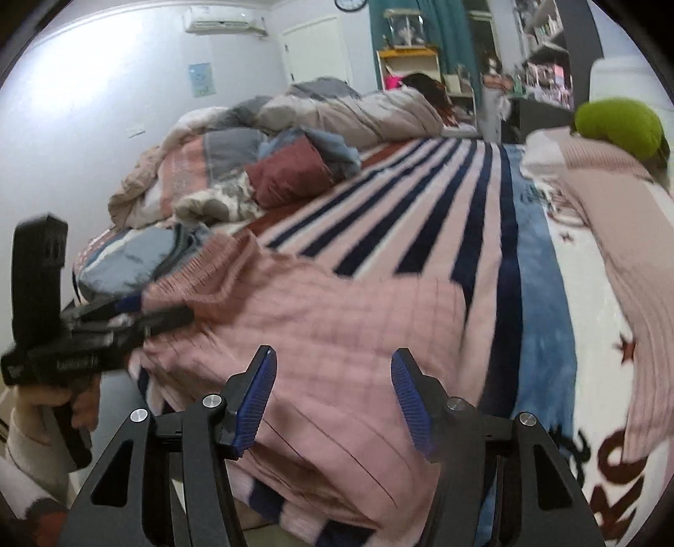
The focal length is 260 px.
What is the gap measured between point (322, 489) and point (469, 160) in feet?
2.985

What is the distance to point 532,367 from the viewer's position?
16.8 centimetres

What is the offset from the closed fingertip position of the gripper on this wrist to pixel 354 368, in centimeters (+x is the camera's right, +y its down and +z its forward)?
(1.2, 1.2, 1.7)

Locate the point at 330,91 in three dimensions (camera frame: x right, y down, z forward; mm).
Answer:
(-3, -755, 801)

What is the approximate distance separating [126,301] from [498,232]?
0.489 metres

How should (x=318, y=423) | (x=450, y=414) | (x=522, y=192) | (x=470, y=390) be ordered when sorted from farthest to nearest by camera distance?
1. (x=522, y=192)
2. (x=470, y=390)
3. (x=318, y=423)
4. (x=450, y=414)

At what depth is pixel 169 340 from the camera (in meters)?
0.182

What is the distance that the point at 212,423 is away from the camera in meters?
0.064

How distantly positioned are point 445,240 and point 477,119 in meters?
2.721

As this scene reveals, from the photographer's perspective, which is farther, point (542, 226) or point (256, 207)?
point (256, 207)

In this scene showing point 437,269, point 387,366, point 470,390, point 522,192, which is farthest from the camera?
point 522,192

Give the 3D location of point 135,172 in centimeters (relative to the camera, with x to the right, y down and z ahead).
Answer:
(-61.0, -35.2, 57.5)

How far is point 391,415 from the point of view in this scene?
0.117m

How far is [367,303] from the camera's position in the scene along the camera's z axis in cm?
18.7

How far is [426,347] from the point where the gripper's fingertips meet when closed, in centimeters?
6.2

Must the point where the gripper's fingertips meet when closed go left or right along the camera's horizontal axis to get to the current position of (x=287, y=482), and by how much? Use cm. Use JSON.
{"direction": "left", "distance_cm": 2.5}

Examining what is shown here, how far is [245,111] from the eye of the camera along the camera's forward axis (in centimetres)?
66.9

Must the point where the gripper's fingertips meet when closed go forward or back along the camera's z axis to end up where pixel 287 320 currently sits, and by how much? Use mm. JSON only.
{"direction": "forward", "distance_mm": 63}

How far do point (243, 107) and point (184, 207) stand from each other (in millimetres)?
467

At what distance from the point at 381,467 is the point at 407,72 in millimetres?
3082

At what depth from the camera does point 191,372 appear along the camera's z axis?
15.7cm

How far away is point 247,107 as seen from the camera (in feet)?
2.185

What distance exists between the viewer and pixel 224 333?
7.48 inches

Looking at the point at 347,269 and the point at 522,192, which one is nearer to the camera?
the point at 347,269

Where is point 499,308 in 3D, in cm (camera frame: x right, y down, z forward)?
(17.6, 2.3, 22.9)

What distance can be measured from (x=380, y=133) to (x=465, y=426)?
1.052 metres

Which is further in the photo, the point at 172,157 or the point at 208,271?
the point at 172,157
